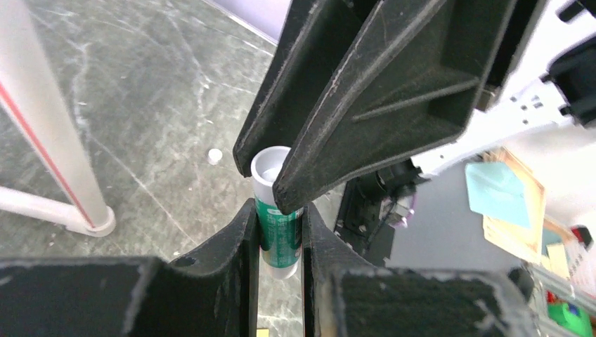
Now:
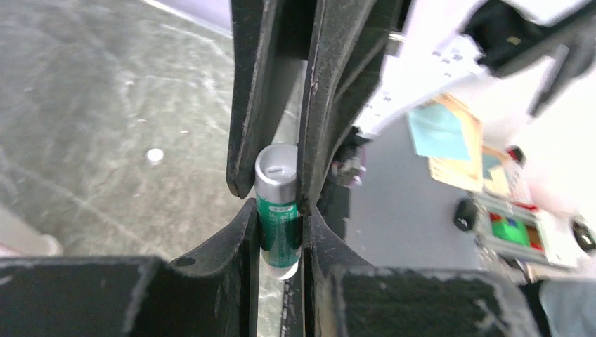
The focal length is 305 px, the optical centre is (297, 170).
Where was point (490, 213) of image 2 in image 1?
[548, 292]
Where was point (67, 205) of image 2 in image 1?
[128, 184]
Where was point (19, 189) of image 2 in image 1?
[94, 160]
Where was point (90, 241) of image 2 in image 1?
[139, 222]
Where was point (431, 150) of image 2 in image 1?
[487, 208]
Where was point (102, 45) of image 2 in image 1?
[190, 50]
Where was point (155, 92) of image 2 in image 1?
[226, 99]
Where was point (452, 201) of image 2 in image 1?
[504, 268]
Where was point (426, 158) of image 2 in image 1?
[481, 215]
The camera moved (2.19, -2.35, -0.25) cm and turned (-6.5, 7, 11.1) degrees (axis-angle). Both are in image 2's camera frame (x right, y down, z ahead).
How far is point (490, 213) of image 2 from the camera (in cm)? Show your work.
Match in image 1: (548, 292)
Lens distortion: small
Without the rotation = (548, 292) rotated by (6.5, -7, -11.1) degrees = (498, 204)
Shift in y = 204 - 213 = -9 px, too small to triangulate
Estimated depth ≈ 82.2 cm
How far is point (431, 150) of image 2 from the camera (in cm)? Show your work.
Match in image 1: (487, 208)
Lens distortion: small
Without the rotation = (487, 208) rotated by (6.5, -7, -11.1) degrees = (439, 141)
Shift in y = 141 - 150 = -9 px, too small to triangulate
Estimated depth ≈ 81.2 cm
